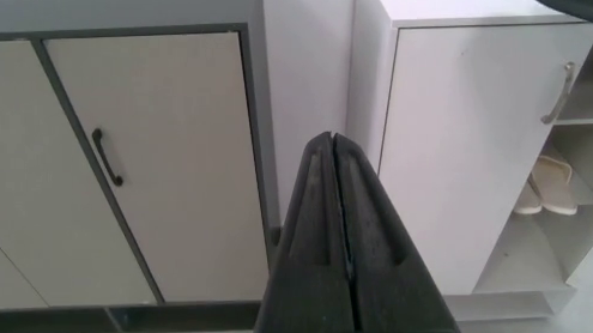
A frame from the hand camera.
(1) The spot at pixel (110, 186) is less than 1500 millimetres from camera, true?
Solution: Yep.
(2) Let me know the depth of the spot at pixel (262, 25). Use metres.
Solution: ~0.65 metres.
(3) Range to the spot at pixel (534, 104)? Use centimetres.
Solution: ~52 centimetres.
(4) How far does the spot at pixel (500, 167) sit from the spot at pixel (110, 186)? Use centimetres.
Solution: ~61 centimetres.
